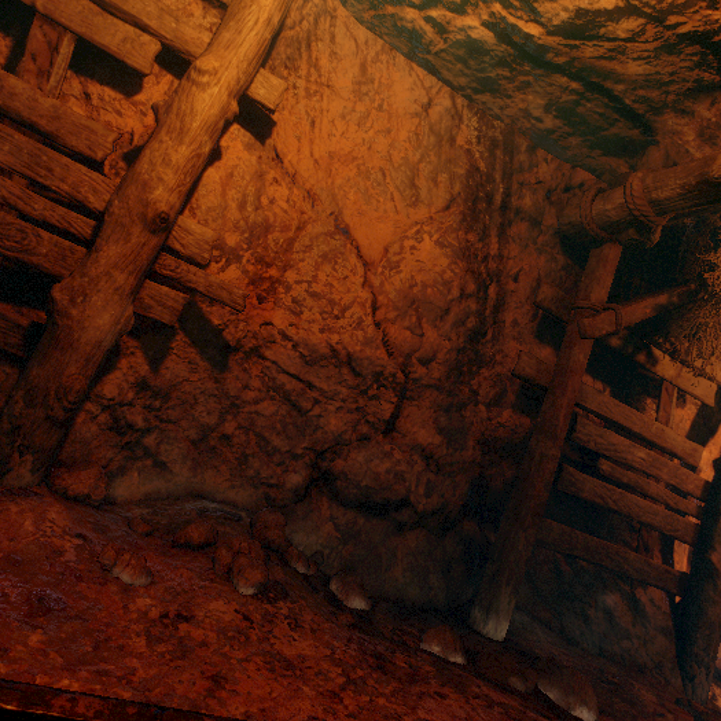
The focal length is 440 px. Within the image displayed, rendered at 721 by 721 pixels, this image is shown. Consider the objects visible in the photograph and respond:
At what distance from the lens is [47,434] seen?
2531mm

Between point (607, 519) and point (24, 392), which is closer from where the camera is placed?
point (24, 392)

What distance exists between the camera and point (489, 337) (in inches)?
175

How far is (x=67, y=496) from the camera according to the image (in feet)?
8.58

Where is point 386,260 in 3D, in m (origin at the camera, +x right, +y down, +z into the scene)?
(0.24, -0.93, 3.98)

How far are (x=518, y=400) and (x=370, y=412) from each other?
62.1 inches

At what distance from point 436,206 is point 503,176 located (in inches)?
33.8

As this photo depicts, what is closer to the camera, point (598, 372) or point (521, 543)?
point (521, 543)

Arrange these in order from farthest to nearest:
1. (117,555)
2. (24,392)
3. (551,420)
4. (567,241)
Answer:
(567,241) → (551,420) → (24,392) → (117,555)

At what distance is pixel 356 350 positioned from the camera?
3843mm

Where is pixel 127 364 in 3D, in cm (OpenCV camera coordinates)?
(-163, 2, 306)

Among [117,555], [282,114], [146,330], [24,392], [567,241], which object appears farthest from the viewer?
[567,241]

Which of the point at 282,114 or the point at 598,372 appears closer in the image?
the point at 282,114

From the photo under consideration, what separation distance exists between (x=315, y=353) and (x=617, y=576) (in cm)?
399

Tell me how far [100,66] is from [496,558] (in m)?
4.91

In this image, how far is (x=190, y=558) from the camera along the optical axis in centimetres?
276

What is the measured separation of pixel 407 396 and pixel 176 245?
7.57 ft

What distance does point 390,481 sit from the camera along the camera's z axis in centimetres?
406

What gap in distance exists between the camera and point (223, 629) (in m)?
2.23

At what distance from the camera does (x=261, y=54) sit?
2987mm

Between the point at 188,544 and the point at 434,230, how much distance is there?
3296 millimetres

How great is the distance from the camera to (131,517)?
10.1 ft

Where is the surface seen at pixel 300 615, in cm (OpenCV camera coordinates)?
(-35, 147, 263)
